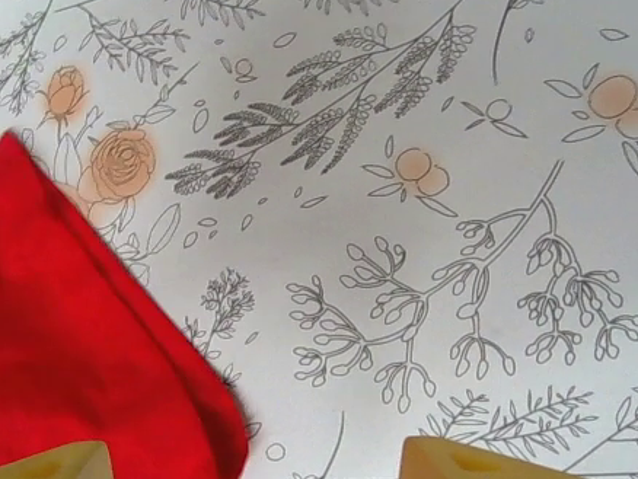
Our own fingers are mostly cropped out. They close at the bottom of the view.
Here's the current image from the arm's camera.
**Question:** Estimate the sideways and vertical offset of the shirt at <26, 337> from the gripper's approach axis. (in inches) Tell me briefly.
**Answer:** The gripper should go 3.2 in left and 1.8 in down.

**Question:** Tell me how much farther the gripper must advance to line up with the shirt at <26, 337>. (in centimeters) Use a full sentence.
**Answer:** The forward offset of the shirt at <26, 337> from the gripper's fingertips along the gripper's pointing direction is 10.5 cm.

